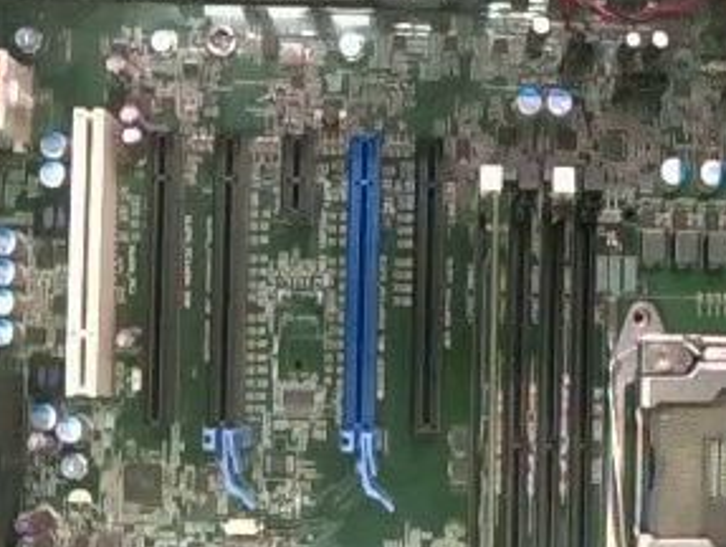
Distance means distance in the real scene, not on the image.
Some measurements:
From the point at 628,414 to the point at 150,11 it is 20 cm.
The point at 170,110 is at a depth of 33 cm.
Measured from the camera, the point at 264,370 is 32 cm away.
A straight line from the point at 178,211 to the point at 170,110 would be 3 cm long.
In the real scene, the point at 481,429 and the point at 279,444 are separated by 6 cm, point to point.
